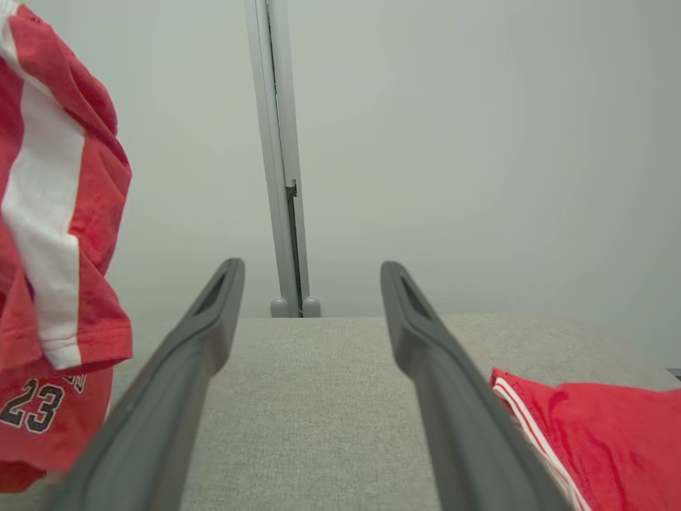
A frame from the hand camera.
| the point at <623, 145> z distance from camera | 610 mm |
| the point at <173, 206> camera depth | 684 mm |
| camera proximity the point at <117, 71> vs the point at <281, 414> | the point at <281, 414> |
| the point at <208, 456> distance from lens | 258 mm |
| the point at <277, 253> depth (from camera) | 716 mm |
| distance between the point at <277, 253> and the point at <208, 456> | 486 mm |
